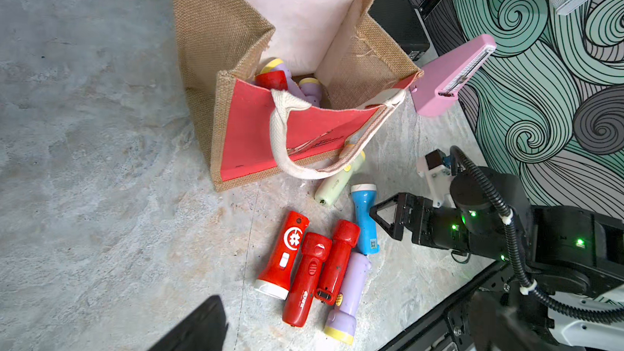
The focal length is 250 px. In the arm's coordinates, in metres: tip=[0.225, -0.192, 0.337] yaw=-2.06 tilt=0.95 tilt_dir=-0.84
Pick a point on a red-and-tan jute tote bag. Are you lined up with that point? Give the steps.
Red-and-tan jute tote bag: at (249, 131)
Where the gripper would land, going straight down: (251, 280)
Error right in the image ≈ -0.038 m
Error up in the image ≈ 0.144 m
Image right, in the arm's axes = (cos(yaw), sin(yaw)) = (cos(-2.06), sin(-2.06)) = (-0.470, -0.883)
Image up, in the arm's axes = (-sin(yaw), cos(yaw)) = (0.883, -0.470)
Move = error right * image right + error up * image up = -0.038 * (-0.470, -0.883) + 0.144 * (0.883, -0.470) = (0.145, -0.034) m
New position = tip + move = (0.225, -0.192) + (0.145, -0.034) = (0.370, -0.226) m
Length of the move = sqrt(0.145^2 + (-0.034)^2) = 0.149 m
Lined up (within 0.02 m)? 0.149 >= 0.02, so no
